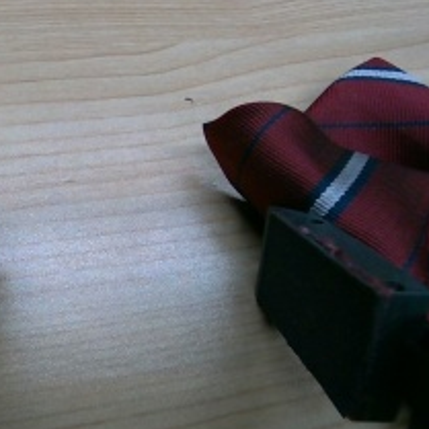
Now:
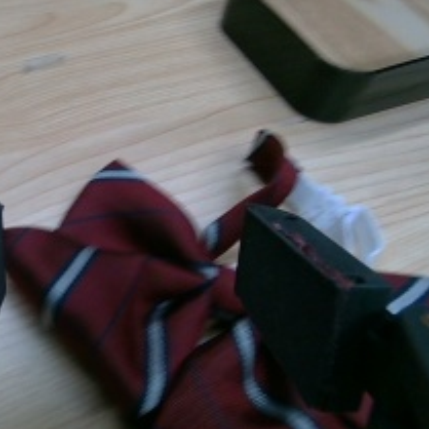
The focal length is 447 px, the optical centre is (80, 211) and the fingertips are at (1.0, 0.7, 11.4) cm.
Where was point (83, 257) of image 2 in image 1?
[356, 162]
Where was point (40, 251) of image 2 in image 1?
[301, 143]
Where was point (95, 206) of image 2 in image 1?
[351, 111]
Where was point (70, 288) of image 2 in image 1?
[347, 197]
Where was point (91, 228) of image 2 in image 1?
[352, 136]
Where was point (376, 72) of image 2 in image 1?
out of view
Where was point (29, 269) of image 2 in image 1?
[287, 165]
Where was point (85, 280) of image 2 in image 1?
[365, 190]
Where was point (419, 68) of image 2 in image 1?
out of view
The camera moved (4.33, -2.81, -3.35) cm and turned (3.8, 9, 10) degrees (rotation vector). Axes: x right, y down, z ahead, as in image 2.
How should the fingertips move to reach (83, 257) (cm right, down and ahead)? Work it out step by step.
In image 1: (356, 162)
Lens distortion: small
With the camera's turn undone = (356, 162) rotated by (-3.8, -9, -10) degrees = (257, 157)
Parallax in x = 257 - 83 = 174 px
Pixels from centre = 257 - 80 = 177 px
Depth = (focal length * move right - pixels from centre * move ahead) / parallax = (447 * 4.33 - 177 * (-3.35)) / 174 = (1935.51 - (-592.95)) / 174 = 2528.46 / 174 = 14.5 cm
Right of the camera = (x - centre x) * depth / focal length = (83 - 80) * 14.5 / 447 = 0.1 cm
Down from the camera = (y - centre y) * depth / focal length = (257 - 211) * 14.5 / 447 = 1.5 cm
Offset = (right, down, depth) - fingertips = (0.1, 1.5, 14.5) - (1.0, 0.7, 11.4) = (-0.9, 0.8, 3.1) cm
Between the fingers? no
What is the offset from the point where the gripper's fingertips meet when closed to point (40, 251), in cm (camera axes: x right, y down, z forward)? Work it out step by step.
In image 1: (301, 143)
Lens distortion: small
With the camera's turn undone = (301, 143) rotated by (-3.8, -9, -10) degrees = (207, 147)
Parallax in x = 207 - 40 = 167 px
Pixels from centre = 207 - 80 = 127 px
Depth = (focal length * move right - pixels from centre * move ahead) / parallax = (447 * 4.33 - 127 * (-3.35)) / 167 = (1935.51 - (-425.45)) / 167 = 2360.96 / 167 = 14.1 cm
Right of the camera = (x - centre x) * depth / focal length = (40 - 80) * 14.1 / 447 = -1.3 cm
Down from the camera = (y - centre y) * depth / focal length = (251 - 211) * 14.1 / 447 = 1.3 cm
Offset = (right, down, depth) - fingertips = (-1.3, 1.3, 14.1) - (1.0, 0.7, 11.4) = (-2.3, 0.6, 2.7) cm
Between the fingers? no
